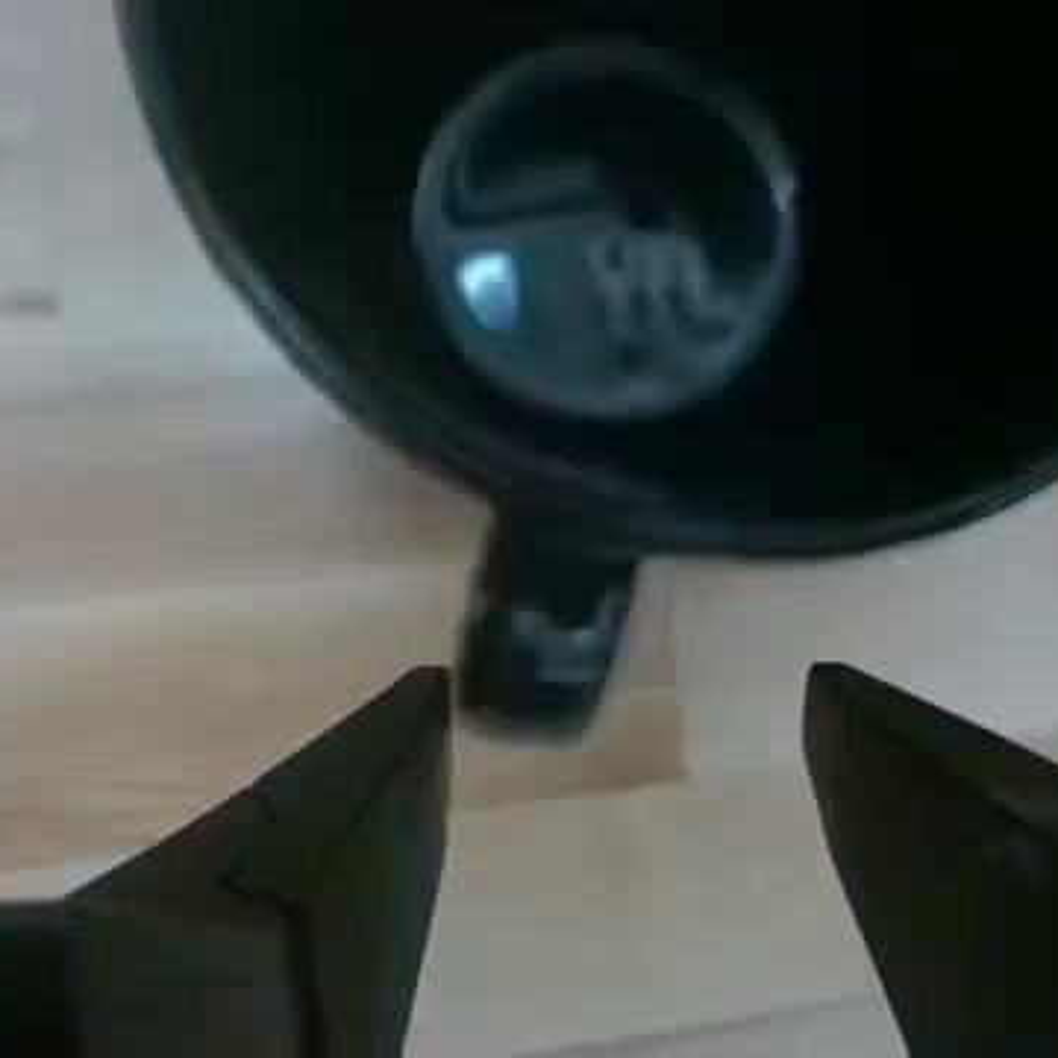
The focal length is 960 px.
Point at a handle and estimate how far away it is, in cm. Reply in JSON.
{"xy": [551, 589], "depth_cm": 10.7}
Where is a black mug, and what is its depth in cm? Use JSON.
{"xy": [877, 221], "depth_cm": 14.8}
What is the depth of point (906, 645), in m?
0.178
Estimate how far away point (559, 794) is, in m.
0.171
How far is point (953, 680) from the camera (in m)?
0.179
